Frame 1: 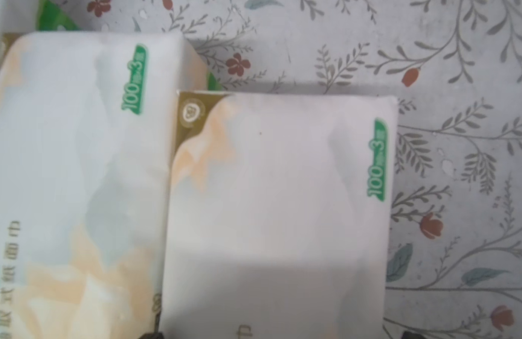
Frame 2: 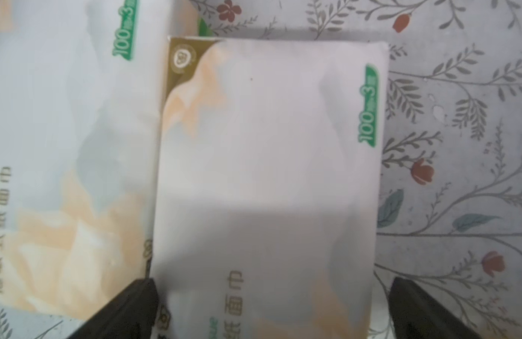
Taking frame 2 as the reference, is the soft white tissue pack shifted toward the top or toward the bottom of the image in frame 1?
toward the bottom
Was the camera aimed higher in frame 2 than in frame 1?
no
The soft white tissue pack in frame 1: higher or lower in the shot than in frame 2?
lower
